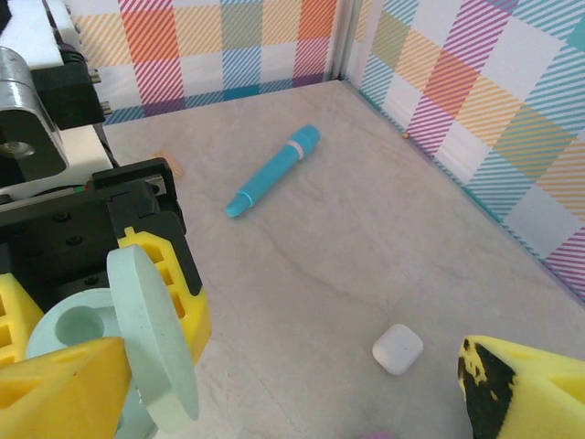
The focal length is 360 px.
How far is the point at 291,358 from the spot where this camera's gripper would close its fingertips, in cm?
35.1

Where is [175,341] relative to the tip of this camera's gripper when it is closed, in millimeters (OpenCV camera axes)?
(-34, 0, 11)

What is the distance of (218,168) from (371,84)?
1.395 ft

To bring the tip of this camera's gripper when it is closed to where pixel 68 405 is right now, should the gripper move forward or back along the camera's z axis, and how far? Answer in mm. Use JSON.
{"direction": "back", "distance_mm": 24}

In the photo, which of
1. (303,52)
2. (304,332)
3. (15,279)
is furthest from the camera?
(303,52)

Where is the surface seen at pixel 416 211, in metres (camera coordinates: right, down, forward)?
(0.213, -0.015, 0.595)

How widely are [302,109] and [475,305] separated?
0.492m

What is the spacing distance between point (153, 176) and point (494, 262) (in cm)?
53.7

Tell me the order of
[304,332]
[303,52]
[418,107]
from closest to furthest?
1. [304,332]
2. [418,107]
3. [303,52]

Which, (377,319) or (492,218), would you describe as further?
(492,218)

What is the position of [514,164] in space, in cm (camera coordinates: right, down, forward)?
(36.1, -9.0, 56.9)

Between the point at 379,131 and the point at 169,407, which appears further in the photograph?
the point at 379,131

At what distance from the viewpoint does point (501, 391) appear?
76mm

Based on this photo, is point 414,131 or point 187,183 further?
point 414,131

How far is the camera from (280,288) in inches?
18.80

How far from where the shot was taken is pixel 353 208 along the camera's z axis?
0.585 m

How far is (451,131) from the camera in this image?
656 millimetres

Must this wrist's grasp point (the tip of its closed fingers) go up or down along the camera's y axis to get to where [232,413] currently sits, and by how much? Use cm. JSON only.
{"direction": "down", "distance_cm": 16.9}

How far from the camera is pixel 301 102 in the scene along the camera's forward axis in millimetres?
767

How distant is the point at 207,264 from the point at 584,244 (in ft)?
1.765

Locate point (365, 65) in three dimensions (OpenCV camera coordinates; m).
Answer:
(0.174, -0.352, 0.810)

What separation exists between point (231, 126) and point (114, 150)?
0.213 meters

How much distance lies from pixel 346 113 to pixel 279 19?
237mm

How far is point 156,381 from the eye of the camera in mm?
91

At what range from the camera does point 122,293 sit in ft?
0.321

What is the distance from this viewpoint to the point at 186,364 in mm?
107

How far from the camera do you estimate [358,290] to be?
48.8cm
